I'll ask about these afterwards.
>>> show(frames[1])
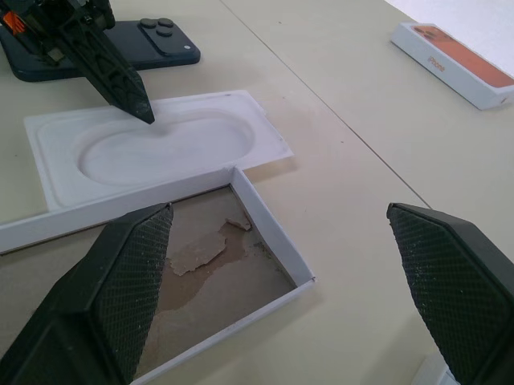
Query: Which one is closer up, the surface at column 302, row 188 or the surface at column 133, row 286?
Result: The surface at column 133, row 286
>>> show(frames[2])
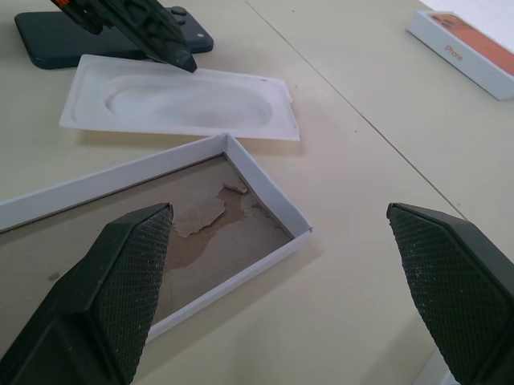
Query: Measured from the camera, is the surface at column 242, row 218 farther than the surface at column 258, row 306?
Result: Yes
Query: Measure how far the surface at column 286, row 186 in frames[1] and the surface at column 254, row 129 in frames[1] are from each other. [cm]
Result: Around 6.5cm
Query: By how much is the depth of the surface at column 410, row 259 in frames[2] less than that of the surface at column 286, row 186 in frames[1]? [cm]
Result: 15.5cm
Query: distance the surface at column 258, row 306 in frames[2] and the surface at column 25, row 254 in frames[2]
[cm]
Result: Around 12.5cm
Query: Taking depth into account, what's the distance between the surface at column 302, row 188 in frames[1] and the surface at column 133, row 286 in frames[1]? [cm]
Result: Around 18.8cm
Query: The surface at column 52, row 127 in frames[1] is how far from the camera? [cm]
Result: Around 21.6cm
